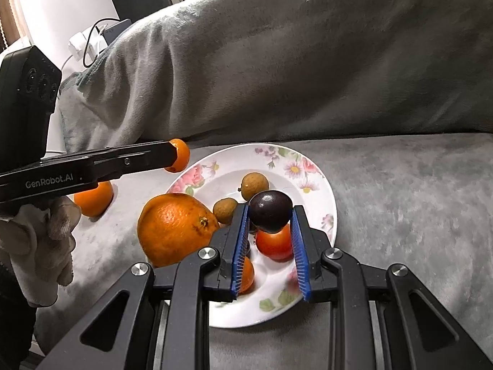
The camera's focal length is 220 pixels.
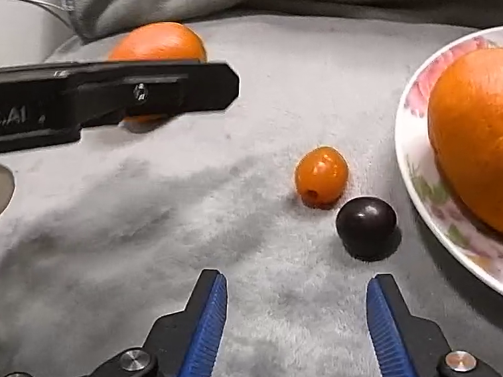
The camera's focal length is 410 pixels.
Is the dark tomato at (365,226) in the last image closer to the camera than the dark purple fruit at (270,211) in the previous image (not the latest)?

Nope.

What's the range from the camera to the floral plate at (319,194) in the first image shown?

17.5 cm.

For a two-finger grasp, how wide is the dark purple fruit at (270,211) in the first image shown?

2.3 cm.

